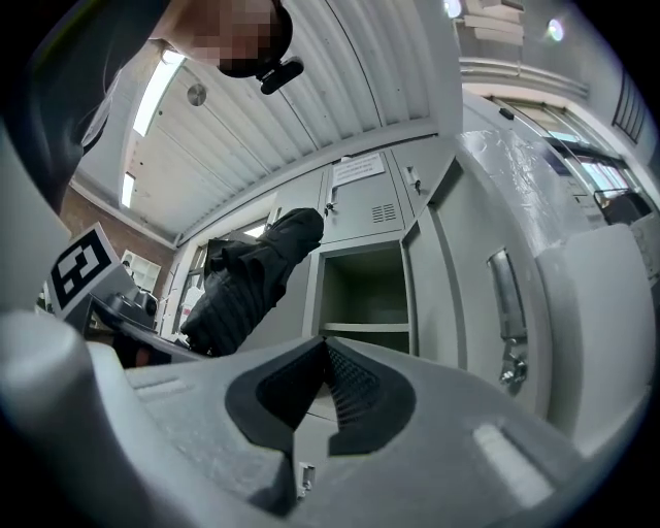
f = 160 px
How far is pixel (390, 174) from me, looking through this camera? Answer in mm.
About 494 millimeters
Which of pixel (457, 238) and pixel (436, 297) is at the front, depth-wise?
Pixel (457, 238)
Of the two, pixel (257, 151) and pixel (457, 333), which one is farther back?
Pixel (257, 151)
I'd like the distance from the camera to pixel (402, 243). Answer in mm.
About 373 millimeters
How far does pixel (390, 174) sit from pixel (436, 297)? Answer in mm.
About 458 millimeters
Does pixel (411, 158) sit beyond the 1000 millimeters mark from the camera?
Nope
How far from pixel (457, 238) is pixel (257, 151)? Answer in mm.
About 2114 millimeters
